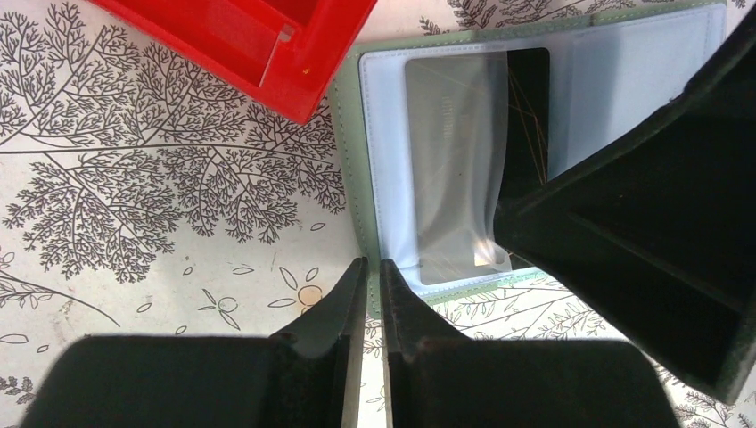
Suppose you drive the end effector forward by 2.8 centimetres. Would you still come up short of the card holder seen at (626, 57)?
yep
In which lateral direction, left or right, does the card holder seen at (626, 57) sit relative to the gripper? Tell me briefly.
Pretty sure it's right.
